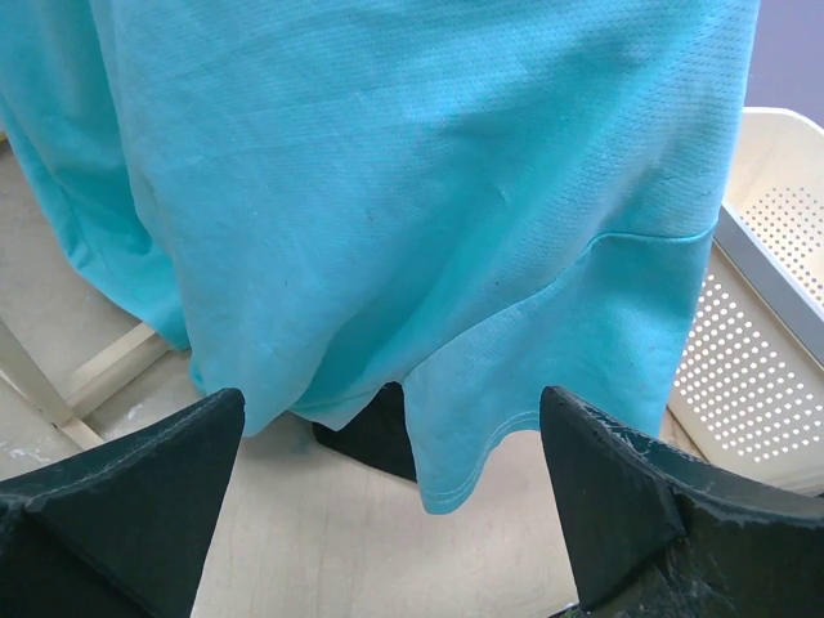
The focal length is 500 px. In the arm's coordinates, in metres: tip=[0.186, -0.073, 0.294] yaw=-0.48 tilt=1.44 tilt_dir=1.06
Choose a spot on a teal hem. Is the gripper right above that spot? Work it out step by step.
Teal hem: at (471, 479)
Going straight down, the gripper lands at: (304, 554)
Offset right in the image ≈ 0.057 m
Offset up in the image ≈ 0.005 m
Image right, in the arm's axes = (cos(yaw), sin(yaw)) = (cos(-0.48), sin(-0.48)) = (0.887, -0.462)
Image up, in the arm's axes = (-sin(yaw), cos(yaw)) = (0.462, 0.887)
Move = offset right × image right + offset up × image up = 0.057 × (0.887, -0.462) + 0.005 × (0.462, 0.887) = (0.053, -0.022) m
Target = tip + move = (0.186, -0.073) + (0.053, -0.022) = (0.239, -0.095) m
Distance to move = √(0.053² + (-0.022)²) = 0.057 m
Lined up (within 0.02 m)? 0.057 ≥ 0.02, so no
